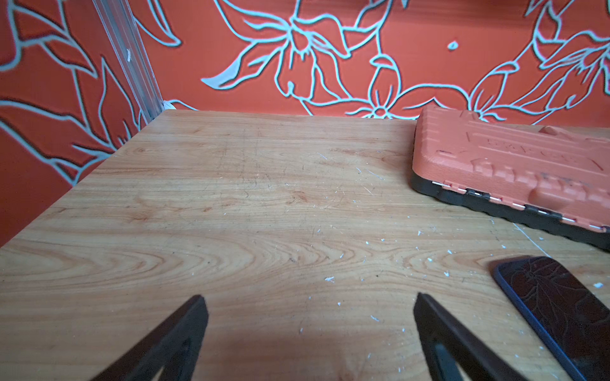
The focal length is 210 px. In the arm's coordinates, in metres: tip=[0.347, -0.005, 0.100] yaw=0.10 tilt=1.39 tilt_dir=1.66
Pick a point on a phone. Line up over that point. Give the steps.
Phone: pixel (558, 316)
Where the gripper would land: (304, 368)
Gap right in the image ~ 0.209 m
Gap up in the image ~ 0.032 m
Image right, in the arm's axes = (cos(yaw), sin(yaw)) = (cos(0.10), sin(0.10)) = (0.995, 0.100)
Image up, in the arm's axes = (-sin(yaw), cos(yaw)) = (-0.100, 0.995)
Move = gap right * image right + gap up * image up = 0.209 * (0.995, 0.100) + 0.032 * (-0.100, 0.995) = (0.205, 0.053) m
Target = tip + move = (0.347, -0.005) + (0.205, 0.053) = (0.552, 0.048) m
Distance to move = sqrt(0.205**2 + 0.053**2) = 0.212 m
Lined up before moving (within 0.02 m)? 0.212 >= 0.02, so no
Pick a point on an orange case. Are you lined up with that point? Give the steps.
Orange case: pixel (545, 170)
Where the gripper would land: (304, 368)
Gap right in the image ~ 0.269 m
Gap up in the image ~ 0.156 m
Image right, in the arm's axes = (cos(yaw), sin(yaw)) = (cos(0.10), sin(0.10)) = (0.995, 0.100)
Image up, in the arm's axes = (-sin(yaw), cos(yaw)) = (-0.100, 0.995)
Move = gap right * image right + gap up * image up = 0.269 * (0.995, 0.100) + 0.156 * (-0.100, 0.995) = (0.252, 0.182) m
Target = tip + move = (0.347, -0.005) + (0.252, 0.182) = (0.599, 0.177) m
Distance to move = sqrt(0.252**2 + 0.182**2) = 0.311 m
Lined up (within 0.02 m)? 0.311 >= 0.02, so no
